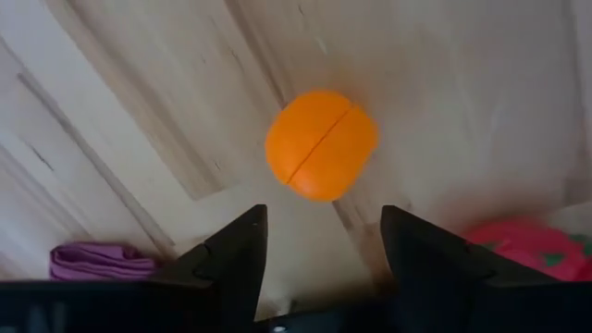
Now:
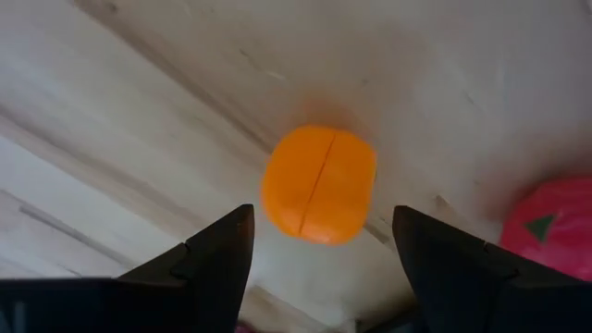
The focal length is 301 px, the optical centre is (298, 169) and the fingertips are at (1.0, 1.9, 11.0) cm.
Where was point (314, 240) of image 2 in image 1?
[300, 189]
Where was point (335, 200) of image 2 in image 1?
[335, 157]
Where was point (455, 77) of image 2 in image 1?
[462, 102]
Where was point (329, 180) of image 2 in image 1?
[336, 140]
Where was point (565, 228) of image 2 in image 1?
[508, 253]
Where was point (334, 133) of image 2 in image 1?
[349, 105]
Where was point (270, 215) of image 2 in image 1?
[269, 158]
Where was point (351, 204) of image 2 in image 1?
[346, 167]
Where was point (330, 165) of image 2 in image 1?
[339, 128]
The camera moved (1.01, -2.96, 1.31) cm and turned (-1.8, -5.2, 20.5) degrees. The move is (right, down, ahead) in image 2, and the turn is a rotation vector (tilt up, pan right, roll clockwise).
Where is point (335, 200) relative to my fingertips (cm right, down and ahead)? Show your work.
Match in image 1: (335, 157)
Lens distortion: small
Corrected for the turn = (335, 157) rotated by (1.8, 5.2, -20.5) degrees = (354, 130)
Shift in y = 130 − 200 = -70 px
Pixels from centre = 130 − 169 = -39 px
Depth = (focal length × move down − pixels from centre × move ahead) / shift = (301 × (-2.96) − (-39) × 1.31) / (-70) = (-890.96 − (-51.09)) / (-70) = -839.87 / (-70) = 12.0 cm
Right of the camera = (x − centre x) × depth / focal length = (335 − 298) × 12.0 / 301 = 1.5 cm
Down from the camera = (y − centre y) × depth / focal length = (200 − 169) × 12.0 / 301 = 1.2 cm
From the fingertips = (right, down, depth) − fingertips = (1.5, 1.2, 12.0) − (1.0, 1.9, 11.0) = (0.5, -0.7, 1.0) cm
Between the fingers? maybe
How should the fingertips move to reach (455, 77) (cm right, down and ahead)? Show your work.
Match in image 1: (462, 102)
Lens distortion: small
Corrected for the turn = (462, 102) rotated by (1.8, 5.2, -20.5) degrees = (462, 27)
Shift in y = 27 − 77 = -50 px
Pixels from centre = 27 − 169 = -142 px
Depth = (focal length × move down − pixels from centre × move ahead) / shift = (301 × (-2.96) − (-142) × 1.31) / (-50) = (-890.96 − (-186.02)) / (-50) = -704.94 / (-50) = 14.1 cm
Right of the camera ≈ 7.5 cm
Down from the camera ≈ -4.4 cm
From the fingertips = (right, down, depth) − fingertips = (7.5, -4.4, 14.1) − (1.0, 1.9, 11.0) = (6.5, -6.3, 3.1) cm
Between the fingers? no
